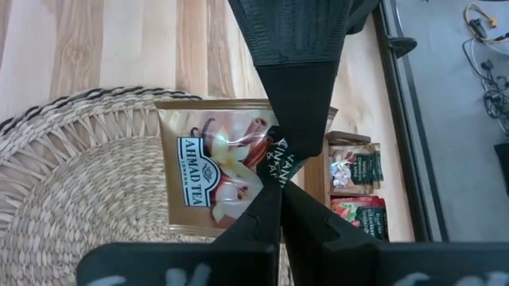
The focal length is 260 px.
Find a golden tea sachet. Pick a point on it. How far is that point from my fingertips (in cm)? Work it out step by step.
Where the fingertips would meet: at (280, 188), depth ≈ 10.9 cm
Golden tea sachet: at (215, 168), depth ≈ 11.8 cm
Ahead = object depth - fingertip depth = 11.8 - 10.9 = 0.9 cm
Right of the fingertips ≈ -2.8 cm
Down from the fingertips ≈ -0.8 cm
Total distance = sqrt(ahead^2 + right^2 + down^2) = sqrt(0.9^2 + (-2.8)^2 + (-0.8)^2) = 3.0 cm
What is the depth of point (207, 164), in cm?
11.8
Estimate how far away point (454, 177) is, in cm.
187.1
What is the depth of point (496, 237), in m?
1.889
